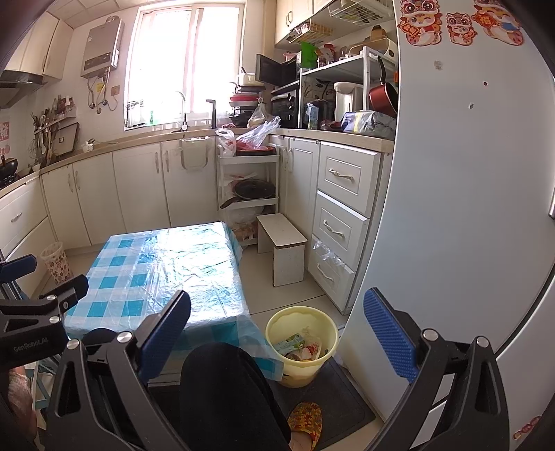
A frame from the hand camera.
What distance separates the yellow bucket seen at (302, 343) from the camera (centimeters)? 68.1 cm
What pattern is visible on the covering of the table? A blue and white checkered pattern
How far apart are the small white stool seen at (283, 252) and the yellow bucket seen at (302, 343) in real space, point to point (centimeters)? 48.0 cm
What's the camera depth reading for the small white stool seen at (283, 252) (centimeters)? 105.2 cm
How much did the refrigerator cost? The photo cannot show its price.
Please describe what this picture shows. The picture shows a kitchen with pale cabinets, a covered table, a bin containing rubbish and a large refrigerator, with black and blue gripper parts in the foreground.
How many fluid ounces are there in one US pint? There are 16 US fluid ounces in one US pint.
